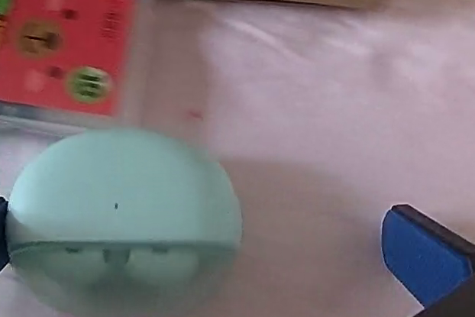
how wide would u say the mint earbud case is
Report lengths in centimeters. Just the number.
5.4

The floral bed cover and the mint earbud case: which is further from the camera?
floral bed cover

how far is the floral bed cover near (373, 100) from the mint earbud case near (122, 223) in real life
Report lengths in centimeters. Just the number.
9.2

